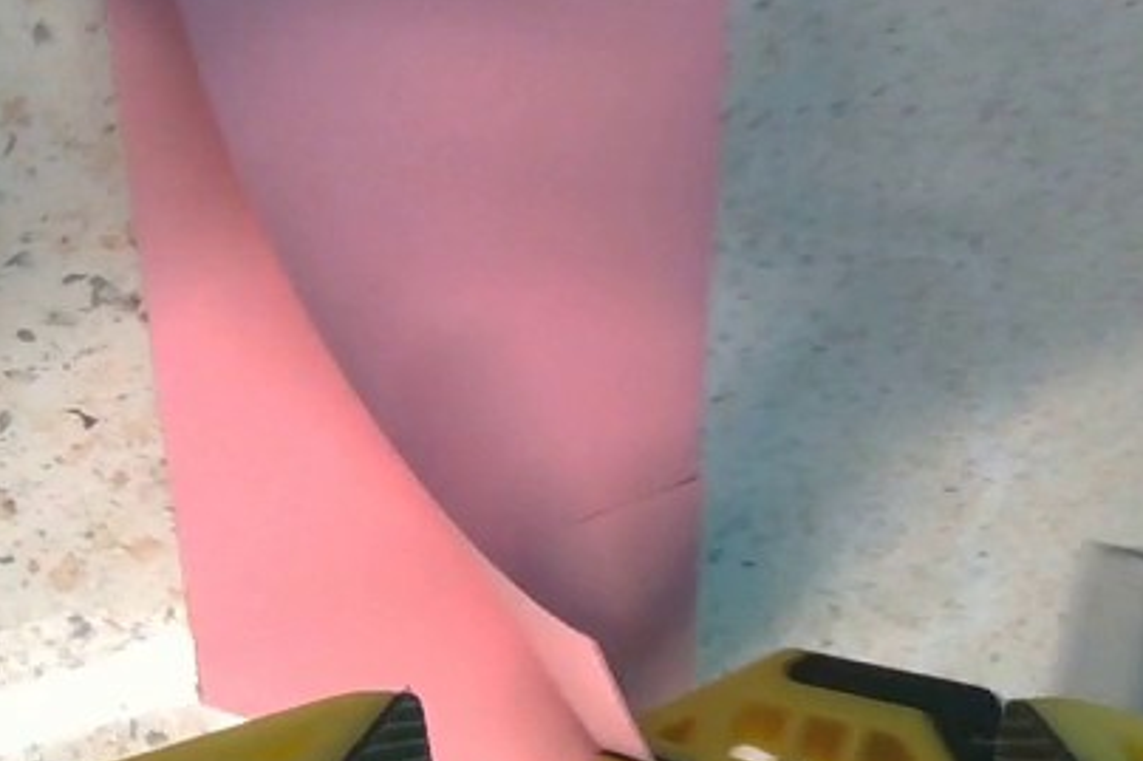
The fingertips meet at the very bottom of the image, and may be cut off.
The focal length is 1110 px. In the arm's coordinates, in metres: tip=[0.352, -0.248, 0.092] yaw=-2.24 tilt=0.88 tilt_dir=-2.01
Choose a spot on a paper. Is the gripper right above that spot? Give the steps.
Paper: at (422, 159)
Spot straight below the gripper: (240, 484)
Error right in the picture ≈ 0.032 m
Error up in the picture ≈ 0.040 m
Picture right, in the arm's axes = (cos(yaw), sin(yaw)) = (cos(-2.24), sin(-2.24)) = (-0.620, -0.784)
Picture up, in the arm's axes = (-sin(yaw), cos(yaw)) = (0.784, -0.620)
Move = error right × picture right + error up × picture up = 0.032 × (-0.620, -0.784) + 0.040 × (0.784, -0.620) = (0.012, -0.050) m
Target = tip + move = (0.352, -0.248) + (0.012, -0.050) = (0.364, -0.298) m
Length of the move = √(0.012² + (-0.050)²) = 0.051 m
Lined up (within 0.02 m)? 0.051 ≥ 0.02, so no
